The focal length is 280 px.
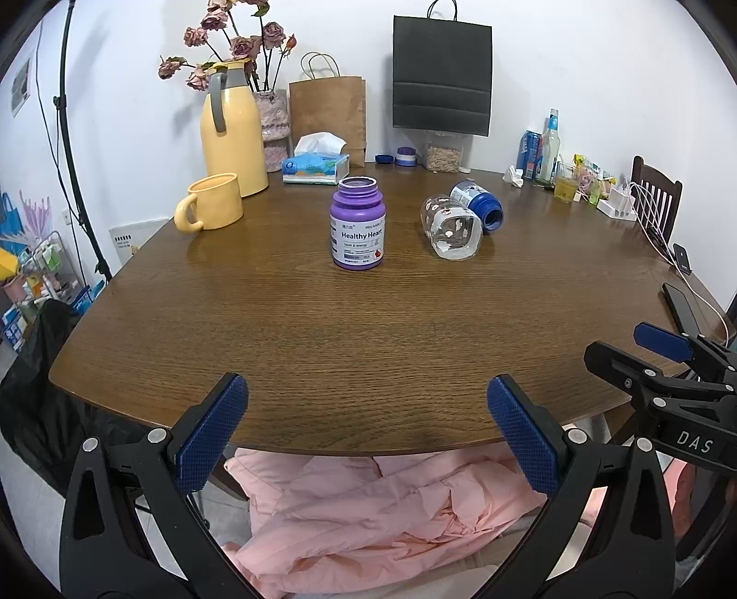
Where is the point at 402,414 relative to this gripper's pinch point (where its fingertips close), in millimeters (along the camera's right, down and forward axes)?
(26, 55, 65)

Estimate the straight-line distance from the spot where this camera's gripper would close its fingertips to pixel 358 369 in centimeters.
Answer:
10.0

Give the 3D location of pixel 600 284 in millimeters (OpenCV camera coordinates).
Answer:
(359, -13, 328)

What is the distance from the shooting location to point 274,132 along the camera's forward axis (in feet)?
2.07

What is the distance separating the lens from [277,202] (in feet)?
1.69

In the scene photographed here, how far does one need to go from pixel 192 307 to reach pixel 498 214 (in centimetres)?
44.3

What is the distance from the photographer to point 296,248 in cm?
37.4

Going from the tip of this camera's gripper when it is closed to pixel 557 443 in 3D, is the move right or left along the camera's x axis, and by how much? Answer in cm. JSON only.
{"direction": "right", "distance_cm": 5.4}

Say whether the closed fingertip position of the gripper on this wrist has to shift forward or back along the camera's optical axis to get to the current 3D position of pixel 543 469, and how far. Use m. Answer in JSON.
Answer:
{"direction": "back", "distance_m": 0.073}

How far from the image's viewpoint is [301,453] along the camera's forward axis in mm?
173

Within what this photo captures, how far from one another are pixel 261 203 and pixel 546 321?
1.687ft

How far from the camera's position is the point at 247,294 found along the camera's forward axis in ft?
0.98

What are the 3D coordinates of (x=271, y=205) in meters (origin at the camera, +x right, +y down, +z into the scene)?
(-0.181, -0.165, 0.502)

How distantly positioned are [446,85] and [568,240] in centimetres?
46.1

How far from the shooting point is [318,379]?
21.8cm

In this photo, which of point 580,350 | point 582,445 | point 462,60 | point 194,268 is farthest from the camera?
point 462,60

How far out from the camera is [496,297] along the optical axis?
0.983ft

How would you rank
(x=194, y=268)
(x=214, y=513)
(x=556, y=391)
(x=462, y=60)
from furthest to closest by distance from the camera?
(x=214, y=513), (x=462, y=60), (x=194, y=268), (x=556, y=391)

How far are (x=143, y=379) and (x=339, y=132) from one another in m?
0.71

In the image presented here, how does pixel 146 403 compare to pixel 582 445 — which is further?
pixel 146 403

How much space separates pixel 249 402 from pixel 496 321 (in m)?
0.24

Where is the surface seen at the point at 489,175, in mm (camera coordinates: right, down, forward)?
(363, -345, 734)

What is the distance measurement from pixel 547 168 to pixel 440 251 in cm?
69.2

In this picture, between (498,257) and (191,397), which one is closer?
(191,397)

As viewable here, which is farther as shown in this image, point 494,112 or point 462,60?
point 494,112

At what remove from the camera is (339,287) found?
1.017 feet

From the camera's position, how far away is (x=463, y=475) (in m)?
0.20
